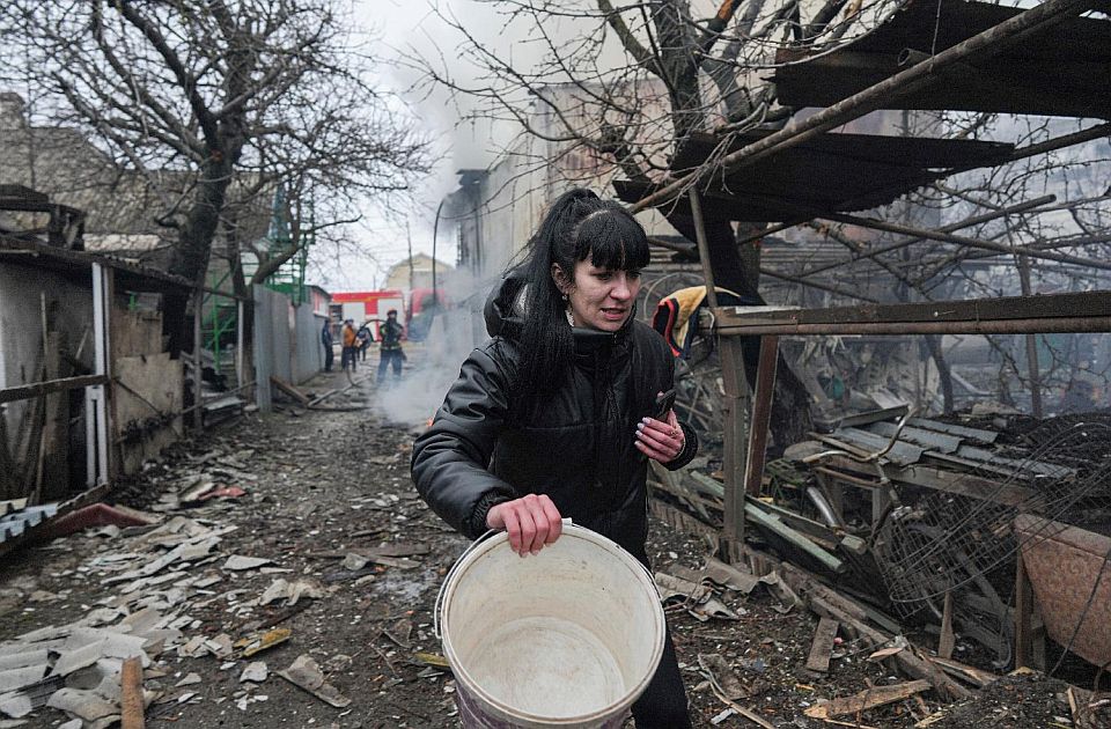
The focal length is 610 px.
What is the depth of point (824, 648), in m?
3.611
